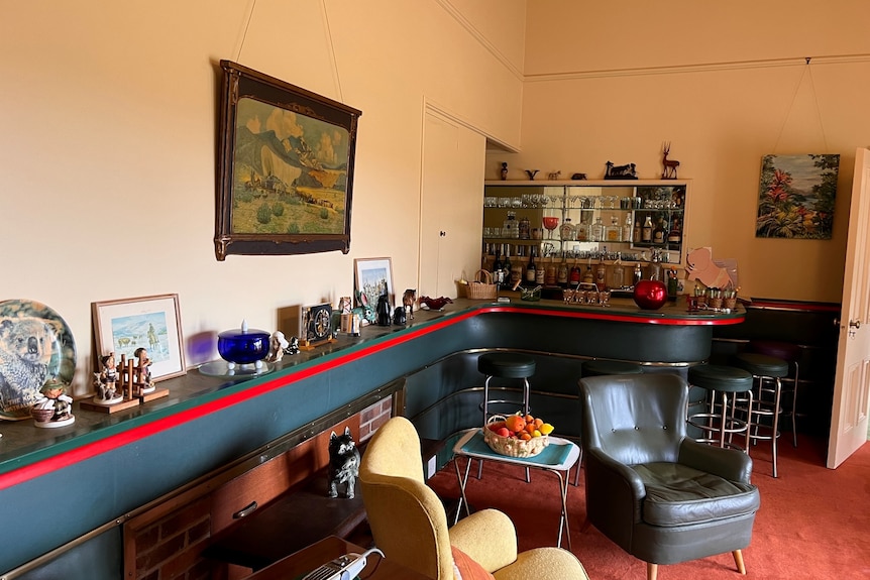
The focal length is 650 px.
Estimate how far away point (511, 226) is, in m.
6.703
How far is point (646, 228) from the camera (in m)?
6.383
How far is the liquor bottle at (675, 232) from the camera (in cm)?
633.2
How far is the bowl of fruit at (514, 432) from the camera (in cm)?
327.5
